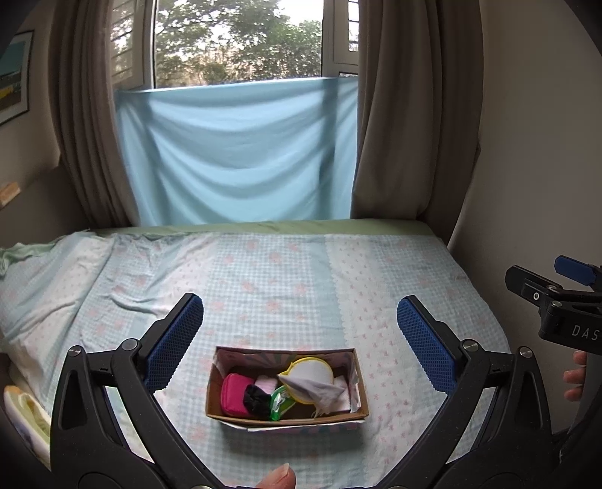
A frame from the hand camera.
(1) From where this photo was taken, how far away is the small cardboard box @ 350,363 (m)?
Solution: 0.469
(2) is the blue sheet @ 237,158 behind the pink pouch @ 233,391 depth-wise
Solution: Yes.
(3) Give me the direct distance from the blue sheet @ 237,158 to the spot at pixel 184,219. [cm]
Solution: 50.4
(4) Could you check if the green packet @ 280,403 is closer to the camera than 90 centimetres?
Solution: Yes.
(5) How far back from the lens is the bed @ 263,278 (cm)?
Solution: 76.2
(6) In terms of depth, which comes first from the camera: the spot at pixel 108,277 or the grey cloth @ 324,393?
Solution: grey cloth @ 324,393
